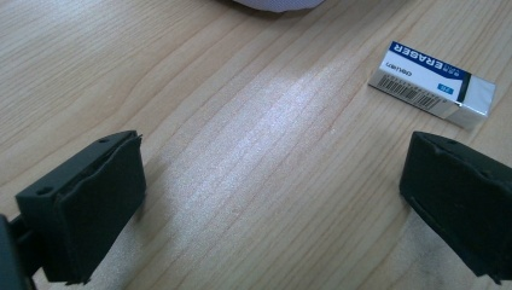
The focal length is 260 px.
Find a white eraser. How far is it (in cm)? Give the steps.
Position in the image: (432, 85)
Opposite edges: (380, 63), (489, 110)
Size in pixels = √((489 − 380)² + (110 − 63)²) = 119 px
Real size ≈ 4.3 cm
Distance from the camera = focal length × real size / size in pixels = 260 × 4.3 / 119 = 9.4 cm
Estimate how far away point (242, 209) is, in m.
0.093
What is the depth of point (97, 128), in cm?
10.4
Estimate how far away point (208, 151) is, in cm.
10.1
